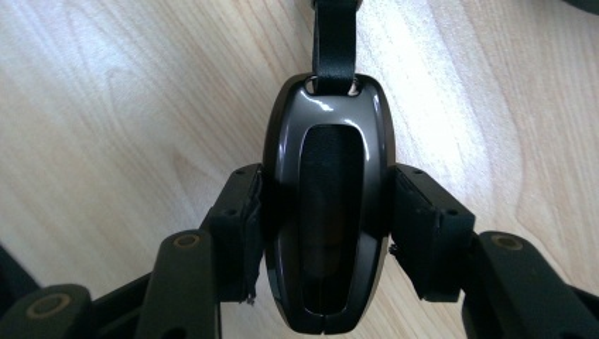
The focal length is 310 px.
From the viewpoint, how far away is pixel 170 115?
0.132m

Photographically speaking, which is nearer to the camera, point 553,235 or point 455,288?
point 455,288

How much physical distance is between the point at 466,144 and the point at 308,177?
0.087m

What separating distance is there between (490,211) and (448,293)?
9.1 centimetres

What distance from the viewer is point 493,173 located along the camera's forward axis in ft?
0.453

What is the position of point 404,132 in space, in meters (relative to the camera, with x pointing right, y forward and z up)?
(0.046, 0.133, 0.016)

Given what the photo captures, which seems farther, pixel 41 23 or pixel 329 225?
pixel 41 23

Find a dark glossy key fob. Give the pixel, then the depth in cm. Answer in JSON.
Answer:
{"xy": [325, 212], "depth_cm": 8.7}

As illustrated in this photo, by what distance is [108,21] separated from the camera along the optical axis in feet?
0.397

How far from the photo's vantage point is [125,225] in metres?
0.148

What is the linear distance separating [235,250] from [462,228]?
0.051 meters

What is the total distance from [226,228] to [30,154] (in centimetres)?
12.6

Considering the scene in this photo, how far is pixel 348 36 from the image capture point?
7.5 cm

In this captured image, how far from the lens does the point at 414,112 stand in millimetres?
130

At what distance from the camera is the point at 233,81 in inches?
5.01

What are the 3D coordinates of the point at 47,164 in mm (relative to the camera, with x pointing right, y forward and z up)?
(-115, 139, 2)

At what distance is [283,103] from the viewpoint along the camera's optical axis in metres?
0.083

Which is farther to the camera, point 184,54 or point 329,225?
point 184,54
